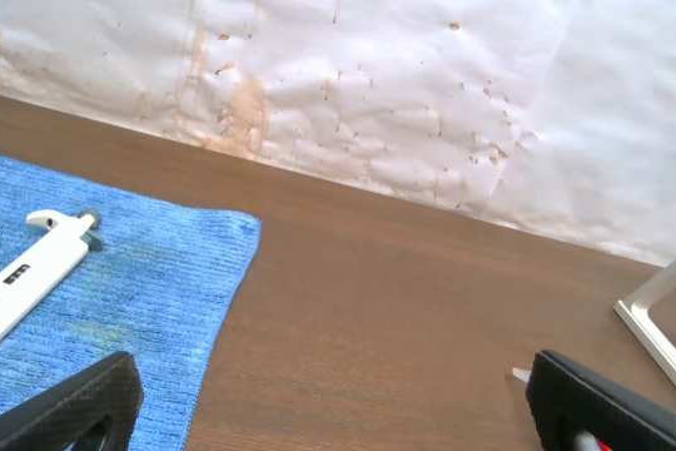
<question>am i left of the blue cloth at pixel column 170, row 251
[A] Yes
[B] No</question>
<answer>B</answer>
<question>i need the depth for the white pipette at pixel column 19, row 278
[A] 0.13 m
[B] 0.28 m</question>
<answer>B</answer>
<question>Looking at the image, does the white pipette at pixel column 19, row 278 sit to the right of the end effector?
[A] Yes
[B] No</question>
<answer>B</answer>
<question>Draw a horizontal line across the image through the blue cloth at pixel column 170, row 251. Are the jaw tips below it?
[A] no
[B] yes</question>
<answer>B</answer>
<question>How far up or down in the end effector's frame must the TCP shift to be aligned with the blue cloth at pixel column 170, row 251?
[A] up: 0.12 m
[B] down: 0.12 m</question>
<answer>B</answer>
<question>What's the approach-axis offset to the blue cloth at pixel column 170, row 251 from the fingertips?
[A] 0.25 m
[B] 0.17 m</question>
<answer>A</answer>
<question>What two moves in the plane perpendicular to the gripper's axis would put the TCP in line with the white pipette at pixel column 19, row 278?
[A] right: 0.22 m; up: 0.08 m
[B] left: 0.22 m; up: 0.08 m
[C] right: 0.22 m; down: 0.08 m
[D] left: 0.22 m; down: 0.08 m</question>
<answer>D</answer>
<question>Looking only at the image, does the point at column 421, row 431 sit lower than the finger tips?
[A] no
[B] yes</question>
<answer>B</answer>
